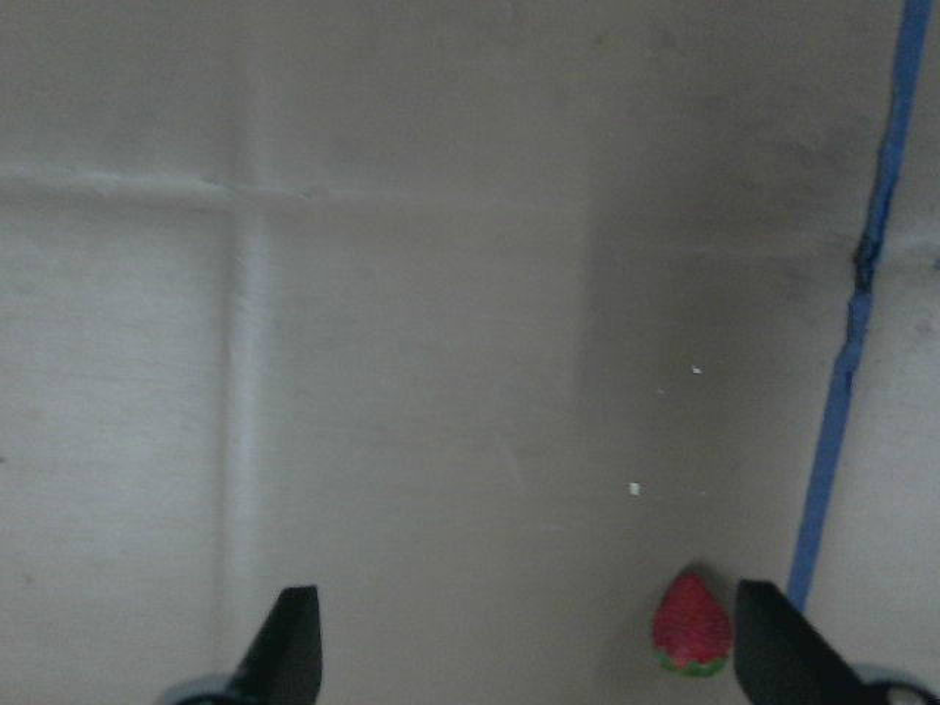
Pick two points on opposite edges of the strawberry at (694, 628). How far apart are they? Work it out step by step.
Physical size ≈ 3.3 cm
Endpoints: (674, 670), (711, 595)
Size in pixels = √((711 − 674)² + (670 − 595)²) = 84 px
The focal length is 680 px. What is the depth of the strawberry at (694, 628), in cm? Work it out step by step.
Distance from the camera = focal length × physical size / size in pixels = 680 × 3.3 / 84 = 26.7 cm
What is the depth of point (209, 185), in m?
0.249
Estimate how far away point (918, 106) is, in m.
0.250
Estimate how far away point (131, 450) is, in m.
0.268
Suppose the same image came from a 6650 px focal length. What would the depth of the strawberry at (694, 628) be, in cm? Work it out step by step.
Distance from the camera = focal length × physical size / size in pixels = 6650 × 3.3 / 84 = 261.2 cm
